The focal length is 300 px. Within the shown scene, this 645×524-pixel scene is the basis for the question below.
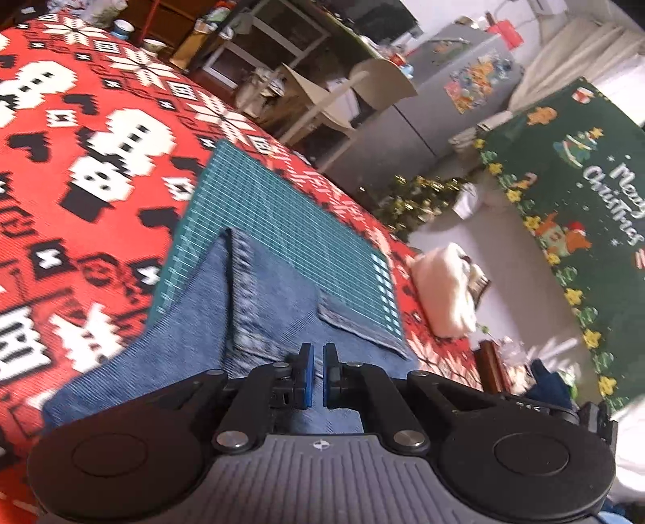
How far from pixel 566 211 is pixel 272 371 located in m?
1.380

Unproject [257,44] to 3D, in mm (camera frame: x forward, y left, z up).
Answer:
(1361, 388, 1431)

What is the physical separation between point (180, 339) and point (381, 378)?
0.359 feet

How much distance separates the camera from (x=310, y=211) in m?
0.364

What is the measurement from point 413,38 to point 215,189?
215.4 centimetres

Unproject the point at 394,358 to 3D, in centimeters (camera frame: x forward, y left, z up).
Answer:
(27.1, -6.8, -7.3)

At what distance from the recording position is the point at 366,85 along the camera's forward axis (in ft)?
3.041

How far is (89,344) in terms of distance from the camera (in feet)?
0.391

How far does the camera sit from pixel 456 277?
0.436m

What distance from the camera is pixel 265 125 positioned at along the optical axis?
1.527m

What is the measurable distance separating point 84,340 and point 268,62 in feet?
6.385

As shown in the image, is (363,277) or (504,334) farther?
(504,334)

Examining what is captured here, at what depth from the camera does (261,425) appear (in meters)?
0.065

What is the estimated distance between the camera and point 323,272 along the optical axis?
1.048 feet

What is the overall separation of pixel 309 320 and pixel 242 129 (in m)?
0.280

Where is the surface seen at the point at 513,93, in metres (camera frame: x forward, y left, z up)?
(1.217, -1.109, 1.091)

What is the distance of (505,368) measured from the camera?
821 millimetres

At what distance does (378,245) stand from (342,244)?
0.123 meters

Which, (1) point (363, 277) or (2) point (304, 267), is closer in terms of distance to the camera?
(2) point (304, 267)

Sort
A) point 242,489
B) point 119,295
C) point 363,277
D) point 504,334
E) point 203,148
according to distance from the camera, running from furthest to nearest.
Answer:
point 504,334, point 363,277, point 203,148, point 119,295, point 242,489

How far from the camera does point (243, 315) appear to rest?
17.0 centimetres

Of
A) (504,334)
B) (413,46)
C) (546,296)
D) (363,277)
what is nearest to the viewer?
(363,277)

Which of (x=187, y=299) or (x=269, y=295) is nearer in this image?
(x=187, y=299)
